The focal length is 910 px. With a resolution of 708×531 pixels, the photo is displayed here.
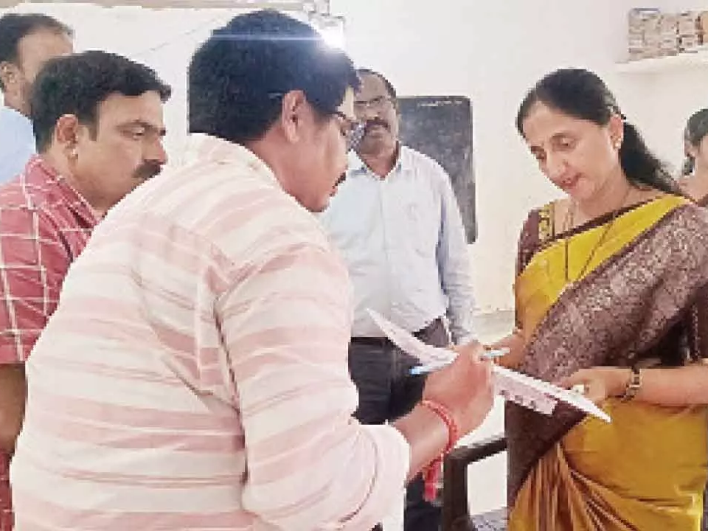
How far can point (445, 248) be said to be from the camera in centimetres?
277

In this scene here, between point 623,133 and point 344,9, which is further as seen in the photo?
point 344,9

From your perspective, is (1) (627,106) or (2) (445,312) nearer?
(2) (445,312)

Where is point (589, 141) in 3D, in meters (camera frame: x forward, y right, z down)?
(1.52, 0.39, -0.21)

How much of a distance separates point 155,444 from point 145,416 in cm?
3

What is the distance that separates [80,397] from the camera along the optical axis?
84 cm

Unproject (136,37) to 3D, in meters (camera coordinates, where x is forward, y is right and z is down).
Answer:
(3.65, -0.86, -0.91)

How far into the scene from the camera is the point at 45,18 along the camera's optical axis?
7.13 ft

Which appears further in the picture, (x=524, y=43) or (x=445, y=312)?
(x=524, y=43)

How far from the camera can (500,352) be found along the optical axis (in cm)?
123

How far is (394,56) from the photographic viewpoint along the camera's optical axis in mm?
5955

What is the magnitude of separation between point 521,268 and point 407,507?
3.40 ft

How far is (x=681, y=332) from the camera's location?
1.46m

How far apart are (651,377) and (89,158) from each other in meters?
0.93

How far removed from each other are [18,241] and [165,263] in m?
0.47

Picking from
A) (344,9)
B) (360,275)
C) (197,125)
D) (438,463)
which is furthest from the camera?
(344,9)

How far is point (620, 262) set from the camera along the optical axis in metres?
1.49

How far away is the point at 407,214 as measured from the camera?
262 centimetres

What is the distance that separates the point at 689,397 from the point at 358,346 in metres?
1.13

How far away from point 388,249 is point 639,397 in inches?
48.4

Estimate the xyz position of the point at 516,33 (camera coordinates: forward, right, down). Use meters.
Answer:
(6.41, 1.15, -1.64)

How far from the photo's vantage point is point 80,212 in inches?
52.0

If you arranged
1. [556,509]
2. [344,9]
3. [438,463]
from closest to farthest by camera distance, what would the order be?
[438,463] → [556,509] → [344,9]
